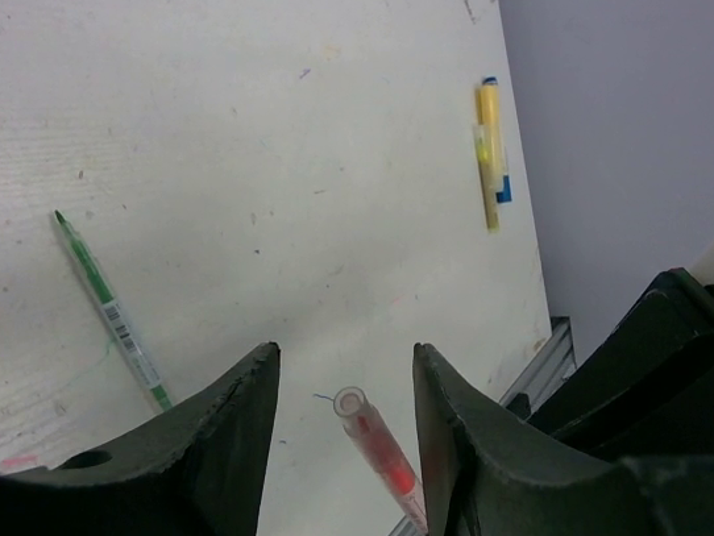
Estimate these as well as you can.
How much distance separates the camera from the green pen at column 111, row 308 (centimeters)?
Somewhere near 24.3cm.
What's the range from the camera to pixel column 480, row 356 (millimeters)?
Approximately 540mm.
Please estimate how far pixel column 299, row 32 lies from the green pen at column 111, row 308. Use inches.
approx 9.0in
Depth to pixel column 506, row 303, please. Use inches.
About 23.5in from the camera.
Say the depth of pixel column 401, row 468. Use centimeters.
Looks like 14.8cm.
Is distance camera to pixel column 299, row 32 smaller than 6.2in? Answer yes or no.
No
